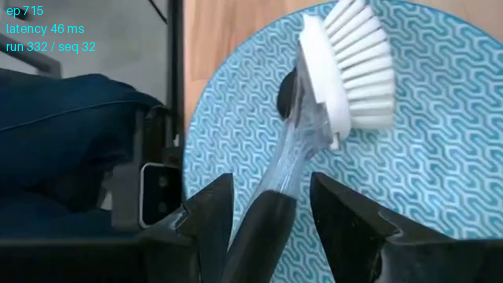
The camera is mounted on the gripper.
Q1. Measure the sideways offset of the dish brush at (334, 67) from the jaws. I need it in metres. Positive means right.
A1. 0.035

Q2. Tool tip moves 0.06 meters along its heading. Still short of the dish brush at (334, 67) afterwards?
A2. No

